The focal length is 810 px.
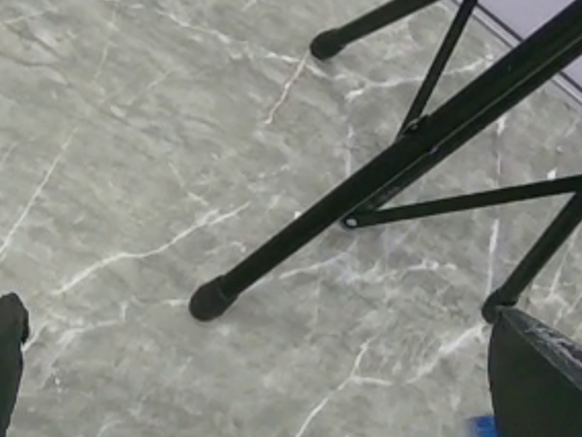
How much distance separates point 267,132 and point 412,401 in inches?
7.46

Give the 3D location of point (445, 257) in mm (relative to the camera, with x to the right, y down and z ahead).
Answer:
(105, 27, 546)

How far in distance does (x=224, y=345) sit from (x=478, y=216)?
235mm

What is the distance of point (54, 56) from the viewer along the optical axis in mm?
457

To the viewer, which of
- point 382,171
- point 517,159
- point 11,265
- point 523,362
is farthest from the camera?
point 517,159

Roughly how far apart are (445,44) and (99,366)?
258mm

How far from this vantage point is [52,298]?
399mm

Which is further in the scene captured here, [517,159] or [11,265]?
[517,159]

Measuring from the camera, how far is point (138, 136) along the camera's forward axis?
463 mm

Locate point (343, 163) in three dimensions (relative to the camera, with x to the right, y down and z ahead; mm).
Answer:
(35, -37, 535)

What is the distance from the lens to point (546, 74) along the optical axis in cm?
36.5

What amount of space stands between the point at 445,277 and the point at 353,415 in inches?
5.03

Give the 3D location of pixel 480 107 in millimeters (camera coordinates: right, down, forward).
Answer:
(79, -46, 337)

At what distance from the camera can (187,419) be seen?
0.408 metres

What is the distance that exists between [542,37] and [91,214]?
244 mm

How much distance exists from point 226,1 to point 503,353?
447 mm

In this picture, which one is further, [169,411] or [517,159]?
[517,159]

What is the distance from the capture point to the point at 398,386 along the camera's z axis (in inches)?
19.01

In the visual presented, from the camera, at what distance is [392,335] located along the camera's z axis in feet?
1.627

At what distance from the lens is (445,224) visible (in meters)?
0.560

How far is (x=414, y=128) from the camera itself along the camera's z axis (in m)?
0.349

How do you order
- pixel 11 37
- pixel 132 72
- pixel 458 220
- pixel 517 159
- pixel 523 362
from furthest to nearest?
pixel 517 159, pixel 458 220, pixel 132 72, pixel 11 37, pixel 523 362
